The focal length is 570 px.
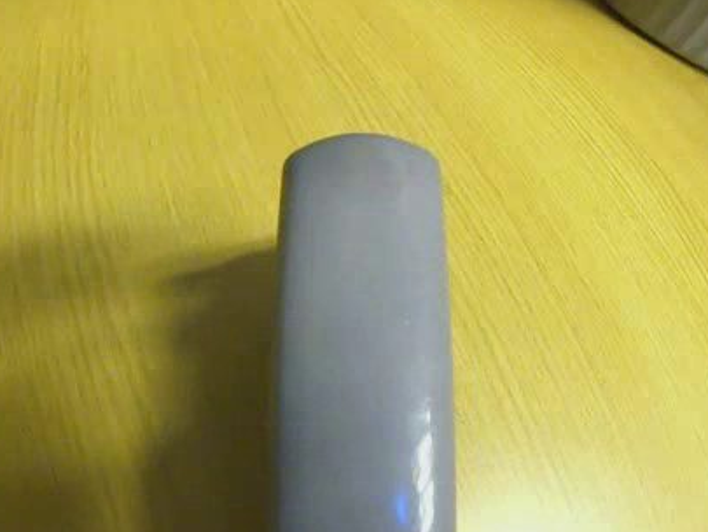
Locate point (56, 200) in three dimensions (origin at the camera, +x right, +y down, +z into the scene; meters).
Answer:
(-0.114, -0.036, 0.198)

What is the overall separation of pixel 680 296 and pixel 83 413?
0.779 ft

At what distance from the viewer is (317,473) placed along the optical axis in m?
0.094

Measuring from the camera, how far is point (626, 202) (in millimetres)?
240

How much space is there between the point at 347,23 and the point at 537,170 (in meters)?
0.143

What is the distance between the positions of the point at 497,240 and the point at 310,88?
0.118m

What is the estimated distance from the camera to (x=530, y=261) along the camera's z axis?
20.9 cm

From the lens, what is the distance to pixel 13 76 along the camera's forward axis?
0.787 ft

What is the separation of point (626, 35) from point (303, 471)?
40.4 centimetres

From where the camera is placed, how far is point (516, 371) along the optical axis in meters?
0.182

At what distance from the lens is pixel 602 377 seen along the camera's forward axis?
186 mm

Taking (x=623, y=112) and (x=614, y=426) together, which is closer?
(x=614, y=426)

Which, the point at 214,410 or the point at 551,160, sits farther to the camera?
the point at 551,160

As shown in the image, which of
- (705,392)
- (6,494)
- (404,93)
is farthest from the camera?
(404,93)

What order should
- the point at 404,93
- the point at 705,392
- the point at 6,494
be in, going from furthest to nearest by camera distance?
the point at 404,93 > the point at 705,392 > the point at 6,494

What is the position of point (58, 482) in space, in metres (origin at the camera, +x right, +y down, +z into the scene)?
(-0.092, 0.068, 0.141)

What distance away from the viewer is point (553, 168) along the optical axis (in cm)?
24.2

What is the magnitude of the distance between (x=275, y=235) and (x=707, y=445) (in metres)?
0.189

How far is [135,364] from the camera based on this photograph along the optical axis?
6.53 inches

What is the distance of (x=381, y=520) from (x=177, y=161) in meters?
0.178

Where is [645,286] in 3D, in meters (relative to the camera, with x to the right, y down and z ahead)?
(0.121, 0.003, 0.213)

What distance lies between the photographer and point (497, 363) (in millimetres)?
183
